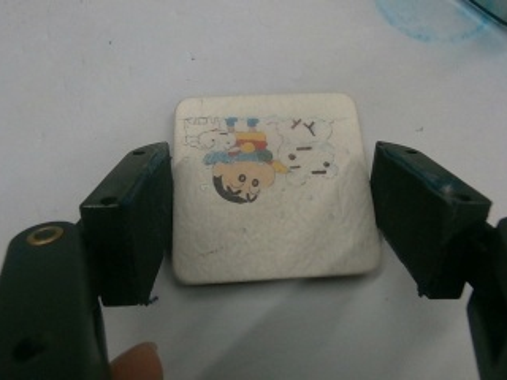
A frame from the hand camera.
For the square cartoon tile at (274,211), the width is 5.5 cm.
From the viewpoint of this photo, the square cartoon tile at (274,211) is 9.5 cm away.
